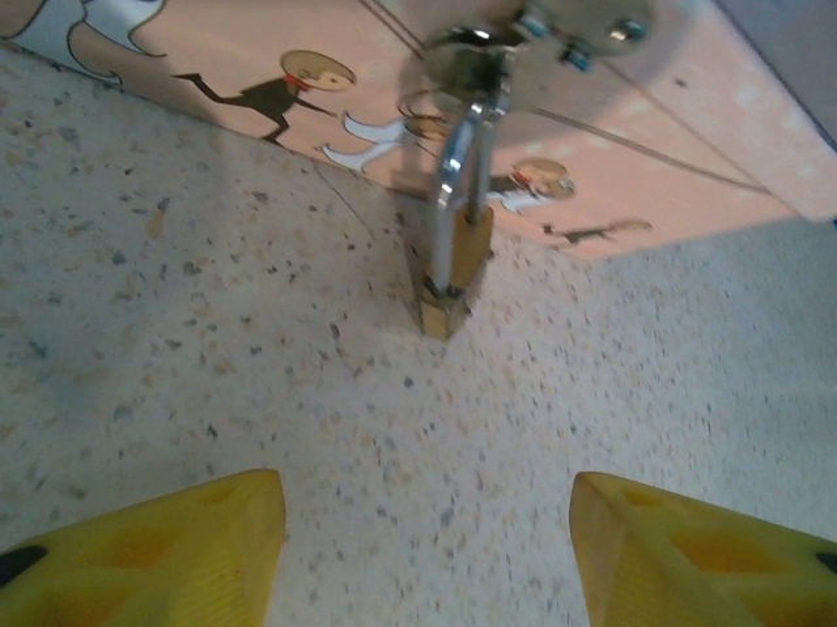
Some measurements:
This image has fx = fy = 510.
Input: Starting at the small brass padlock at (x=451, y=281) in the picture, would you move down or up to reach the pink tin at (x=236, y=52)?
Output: up
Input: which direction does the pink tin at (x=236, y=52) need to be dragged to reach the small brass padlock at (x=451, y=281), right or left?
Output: right
